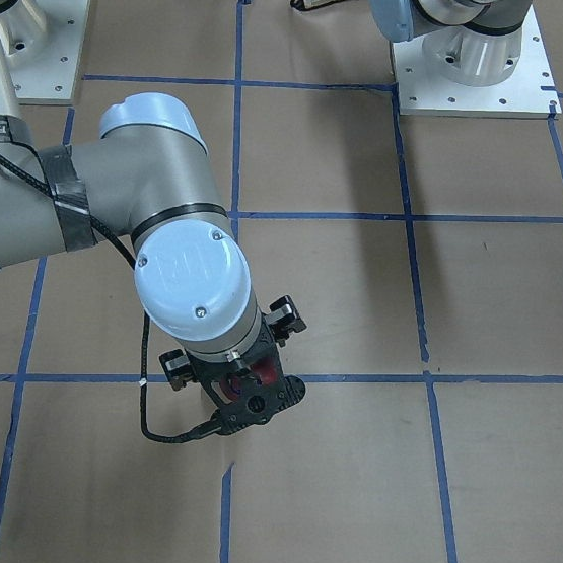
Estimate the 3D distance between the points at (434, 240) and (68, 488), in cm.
55.8
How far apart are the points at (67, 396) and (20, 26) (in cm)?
56.4
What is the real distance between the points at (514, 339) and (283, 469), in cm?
33.9
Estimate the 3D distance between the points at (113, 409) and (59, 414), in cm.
6.3
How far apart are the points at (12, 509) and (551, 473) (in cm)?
60.6
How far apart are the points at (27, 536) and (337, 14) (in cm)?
89.3
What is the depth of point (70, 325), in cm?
87.8
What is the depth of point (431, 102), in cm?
108.5
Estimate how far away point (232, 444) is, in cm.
81.0
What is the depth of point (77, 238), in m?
0.522
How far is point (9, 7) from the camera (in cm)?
100.2
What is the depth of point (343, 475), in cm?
80.0
